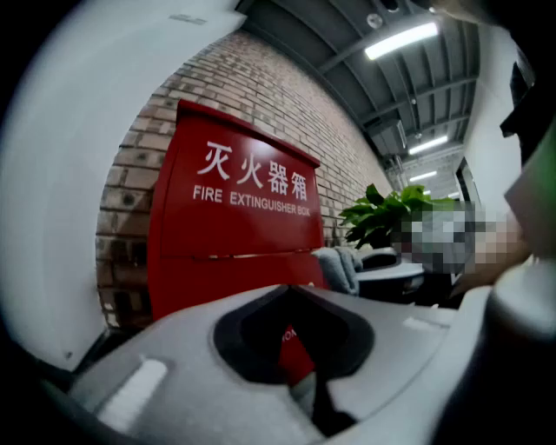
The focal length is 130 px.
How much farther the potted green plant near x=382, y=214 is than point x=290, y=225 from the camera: 17 cm.
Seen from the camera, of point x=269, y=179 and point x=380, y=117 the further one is point x=380, y=117.
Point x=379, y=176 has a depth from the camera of 230 cm.
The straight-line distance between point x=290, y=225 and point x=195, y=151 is 21 cm.
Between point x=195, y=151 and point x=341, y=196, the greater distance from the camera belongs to point x=341, y=196.
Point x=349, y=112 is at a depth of 185 cm.
